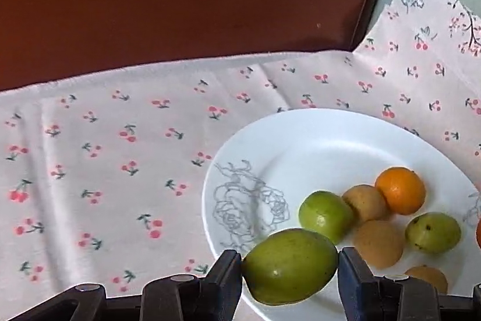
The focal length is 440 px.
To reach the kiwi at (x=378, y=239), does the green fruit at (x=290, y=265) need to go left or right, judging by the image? Right.
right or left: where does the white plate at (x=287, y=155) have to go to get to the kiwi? Right.
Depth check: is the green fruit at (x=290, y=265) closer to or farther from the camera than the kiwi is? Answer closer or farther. Closer.
